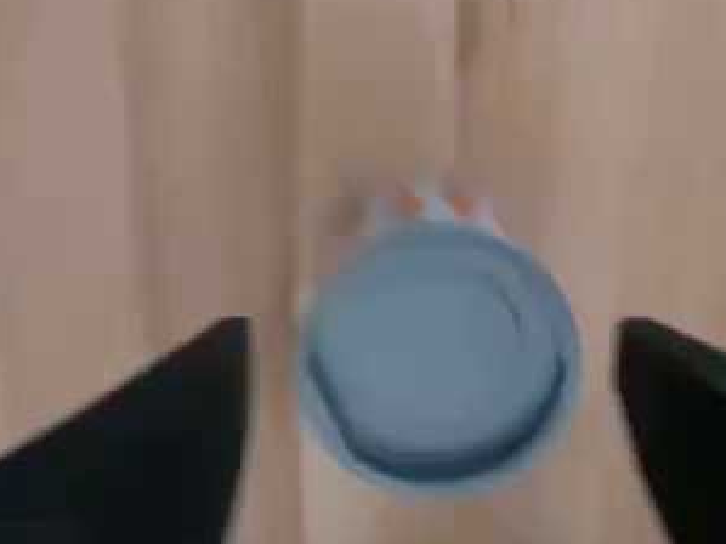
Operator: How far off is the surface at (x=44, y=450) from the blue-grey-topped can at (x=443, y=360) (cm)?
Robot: About 12.2 cm.
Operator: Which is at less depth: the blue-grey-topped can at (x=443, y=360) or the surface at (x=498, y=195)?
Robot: The blue-grey-topped can at (x=443, y=360).
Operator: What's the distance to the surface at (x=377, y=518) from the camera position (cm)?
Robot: About 25.7 cm.
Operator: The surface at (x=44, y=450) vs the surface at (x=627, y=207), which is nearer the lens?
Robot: The surface at (x=44, y=450).
